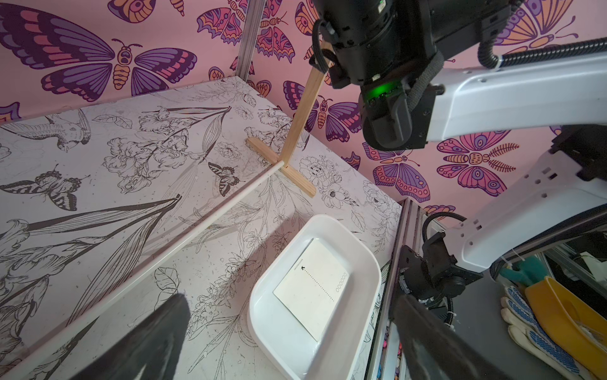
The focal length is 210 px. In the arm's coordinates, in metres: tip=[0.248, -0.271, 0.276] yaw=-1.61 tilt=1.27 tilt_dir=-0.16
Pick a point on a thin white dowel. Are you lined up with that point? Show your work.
Thin white dowel: at (62, 337)
Spot straight below the gripper: (217, 375)
Gap right in the picture ≈ -0.180 m
Gap up in the picture ≈ 0.026 m
Picture right, in the arm's axes = (cos(yaw), sin(yaw)) = (cos(-1.61), sin(-1.61)) = (-0.039, -0.999)
Picture up, in the arm's axes = (-sin(yaw), cos(yaw)) = (0.999, -0.039)
Move = gap right × picture right + gap up × picture up = -0.180 × (-0.039, -0.999) + 0.026 × (0.999, -0.039) = (0.033, 0.179) m
Goal = tip + move = (0.248, -0.271) + (0.033, 0.179) = (0.281, -0.092) m
Distance to move = √(0.033² + 0.179²) = 0.182 m
Lined up (within 0.02 m)? 0.182 ≥ 0.02, so no
